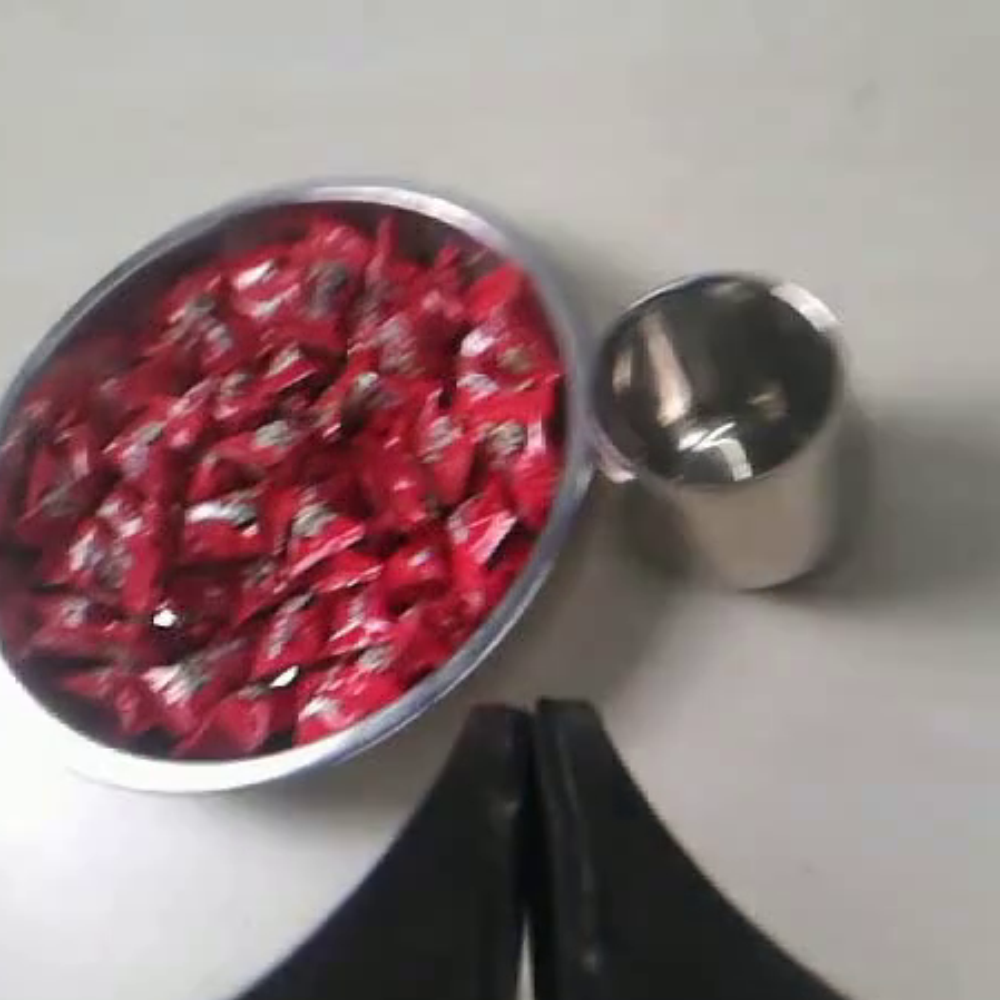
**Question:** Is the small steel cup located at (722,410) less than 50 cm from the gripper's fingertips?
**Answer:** yes

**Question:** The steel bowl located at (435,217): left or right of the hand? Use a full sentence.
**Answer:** Relative to the gripper, the steel bowl located at (435,217) is on the left.

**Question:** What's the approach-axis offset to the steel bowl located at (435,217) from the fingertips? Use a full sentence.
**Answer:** The remaining forward travel before the fingers are even with the steel bowl located at (435,217) is 303 mm.

